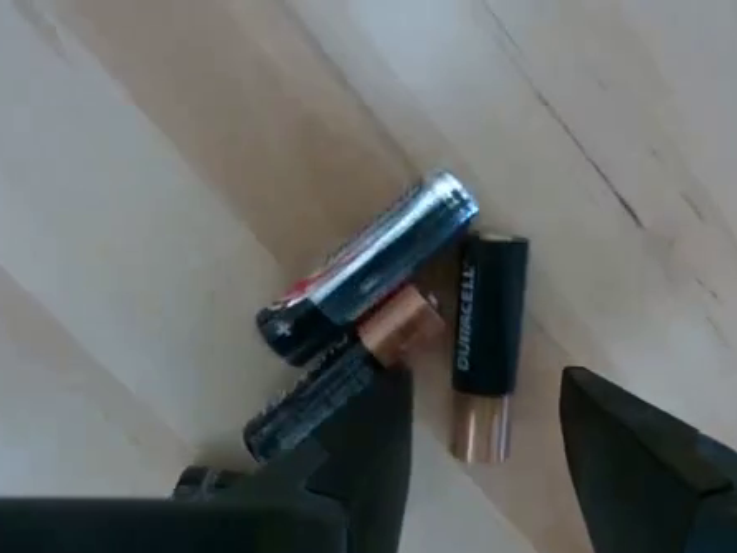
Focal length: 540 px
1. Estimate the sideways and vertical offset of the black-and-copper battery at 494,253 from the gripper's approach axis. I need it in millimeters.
right 2 mm and up 28 mm
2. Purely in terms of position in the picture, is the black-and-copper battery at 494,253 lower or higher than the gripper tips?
higher
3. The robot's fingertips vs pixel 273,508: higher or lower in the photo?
higher
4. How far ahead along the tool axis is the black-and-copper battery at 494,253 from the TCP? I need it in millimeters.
7 mm
